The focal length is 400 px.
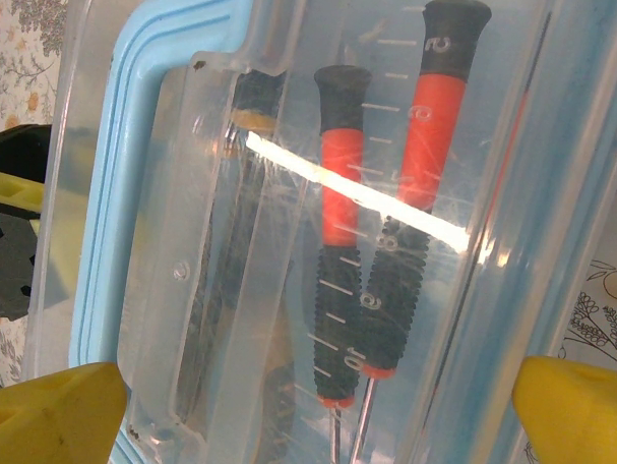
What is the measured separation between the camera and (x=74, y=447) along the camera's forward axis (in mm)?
77

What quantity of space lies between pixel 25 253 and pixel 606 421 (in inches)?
7.35

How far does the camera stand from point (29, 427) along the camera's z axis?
6.6 centimetres

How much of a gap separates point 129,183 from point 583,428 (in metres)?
0.13

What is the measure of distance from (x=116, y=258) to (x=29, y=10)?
1.387ft

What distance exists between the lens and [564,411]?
7.7 cm

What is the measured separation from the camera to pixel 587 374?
0.08m

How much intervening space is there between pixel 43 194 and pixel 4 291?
0.153ft

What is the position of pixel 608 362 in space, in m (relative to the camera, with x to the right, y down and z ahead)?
(0.115, 0.050, 0.148)

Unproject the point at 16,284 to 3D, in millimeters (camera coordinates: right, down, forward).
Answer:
(-121, 22, 166)

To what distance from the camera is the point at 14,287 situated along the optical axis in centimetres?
16.8

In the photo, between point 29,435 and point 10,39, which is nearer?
point 29,435

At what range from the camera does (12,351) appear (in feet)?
1.42

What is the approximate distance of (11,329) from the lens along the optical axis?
434mm

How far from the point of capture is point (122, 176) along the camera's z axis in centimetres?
12.0

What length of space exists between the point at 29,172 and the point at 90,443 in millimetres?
171

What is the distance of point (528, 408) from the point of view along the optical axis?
0.09 meters

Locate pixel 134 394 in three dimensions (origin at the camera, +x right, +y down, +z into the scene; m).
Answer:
(-0.060, 0.056, 0.138)

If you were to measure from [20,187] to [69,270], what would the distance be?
0.128ft
